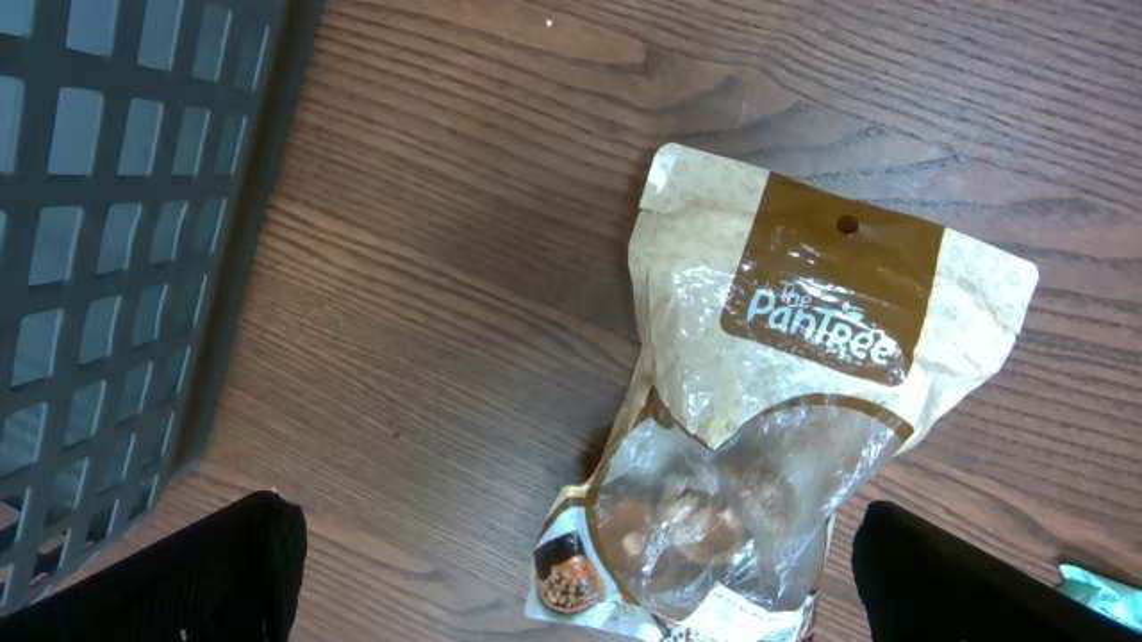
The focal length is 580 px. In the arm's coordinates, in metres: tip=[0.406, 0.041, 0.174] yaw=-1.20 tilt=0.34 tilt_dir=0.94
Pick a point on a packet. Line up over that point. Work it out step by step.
Packet: pixel (830, 312)
Spot straight below the gripper: (640, 335)
Error right in the image ≈ 0.072 m
Error up in the image ≈ 0.018 m
Image right, in the arm's axes = (cos(yaw), sin(yaw)) = (cos(-1.20), sin(-1.20)) = (0.362, -0.932)
Image up, in the arm's axes = (-sin(yaw), cos(yaw)) = (0.932, 0.362)
Move = error right × image right + error up × image up = 0.072 × (0.362, -0.932) + 0.018 × (0.932, 0.362) = (0.043, -0.061) m
Goal = tip + move = (0.406, 0.041) + (0.043, -0.061) = (0.449, -0.020) m
Distance to move = √(0.043² + (-0.061)²) = 0.075 m
Lined up to begin with (within 0.02 m)? 0.075 ≥ 0.02, so no
